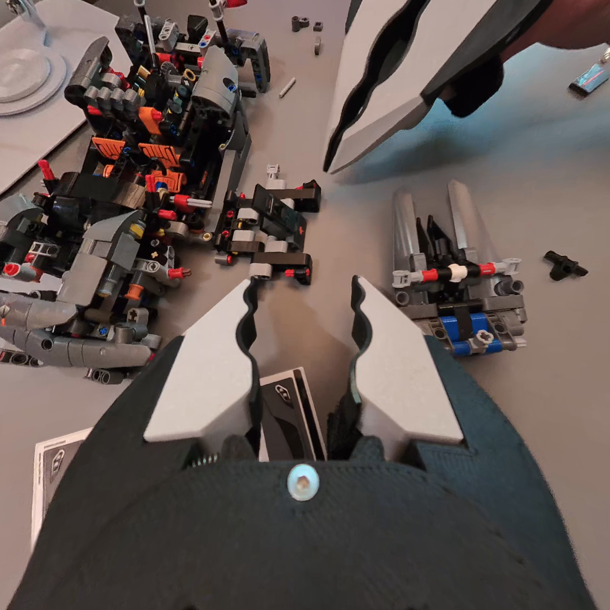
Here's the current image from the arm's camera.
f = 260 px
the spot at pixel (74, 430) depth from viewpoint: 150 millimetres
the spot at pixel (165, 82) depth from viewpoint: 182 millimetres
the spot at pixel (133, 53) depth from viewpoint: 216 millimetres
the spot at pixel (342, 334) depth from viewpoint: 161 millimetres
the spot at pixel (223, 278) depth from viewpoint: 175 millimetres
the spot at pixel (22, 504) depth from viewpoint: 140 millimetres
